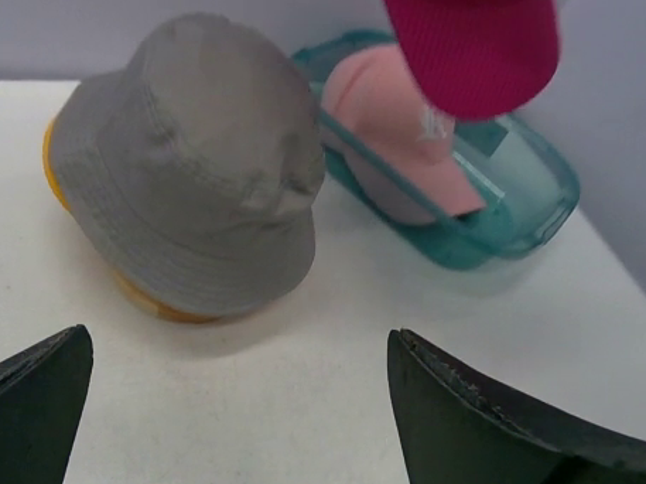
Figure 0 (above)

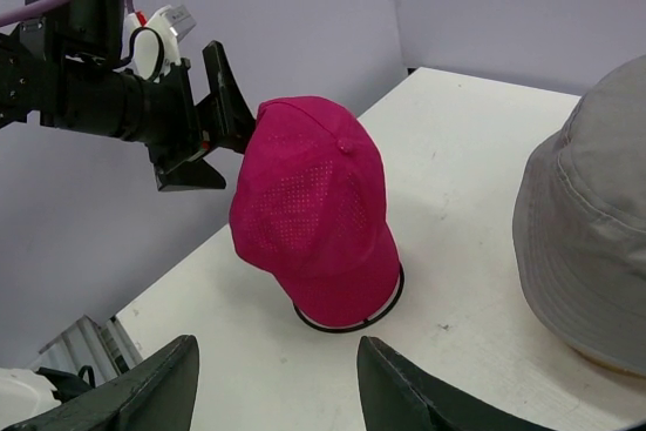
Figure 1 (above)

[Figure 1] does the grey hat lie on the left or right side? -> right
